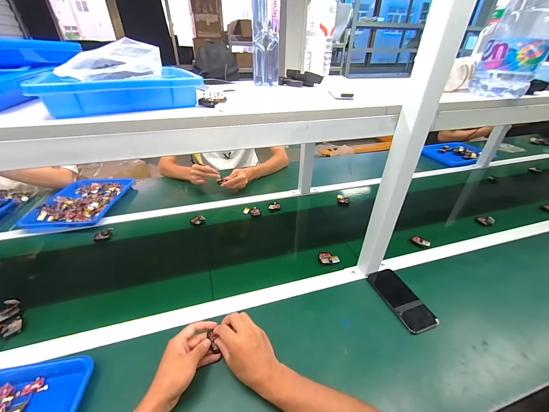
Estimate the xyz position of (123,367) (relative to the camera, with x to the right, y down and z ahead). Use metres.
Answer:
(-0.287, 0.308, 0.456)

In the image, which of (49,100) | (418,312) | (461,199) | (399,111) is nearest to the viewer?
(49,100)

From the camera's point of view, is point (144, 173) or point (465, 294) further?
point (144, 173)

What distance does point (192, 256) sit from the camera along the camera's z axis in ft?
3.943

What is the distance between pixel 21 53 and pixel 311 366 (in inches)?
31.95

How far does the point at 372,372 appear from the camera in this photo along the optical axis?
0.440 meters

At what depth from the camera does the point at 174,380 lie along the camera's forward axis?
374mm

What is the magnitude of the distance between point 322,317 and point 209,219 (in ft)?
2.346

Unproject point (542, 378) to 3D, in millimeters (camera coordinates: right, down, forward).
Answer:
(475, 306, 425)

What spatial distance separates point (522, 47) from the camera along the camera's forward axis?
0.436 metres

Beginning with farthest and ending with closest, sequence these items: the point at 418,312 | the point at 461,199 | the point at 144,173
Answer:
the point at 144,173
the point at 461,199
the point at 418,312

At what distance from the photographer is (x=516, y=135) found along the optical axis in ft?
5.313

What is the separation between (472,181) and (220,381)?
134.3 centimetres

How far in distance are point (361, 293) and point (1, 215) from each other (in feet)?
3.717

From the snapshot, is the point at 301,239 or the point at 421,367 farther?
the point at 301,239

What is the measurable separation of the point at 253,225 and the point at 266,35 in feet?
3.031

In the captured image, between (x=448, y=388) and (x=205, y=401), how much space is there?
0.424 m

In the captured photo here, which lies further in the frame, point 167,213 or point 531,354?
point 167,213

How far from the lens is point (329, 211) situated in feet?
3.129

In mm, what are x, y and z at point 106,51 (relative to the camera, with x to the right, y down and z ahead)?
(-193, -178, 275)

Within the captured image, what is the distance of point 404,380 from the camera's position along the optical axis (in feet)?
1.421

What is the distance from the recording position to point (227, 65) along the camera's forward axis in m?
0.841

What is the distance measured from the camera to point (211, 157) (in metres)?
1.184
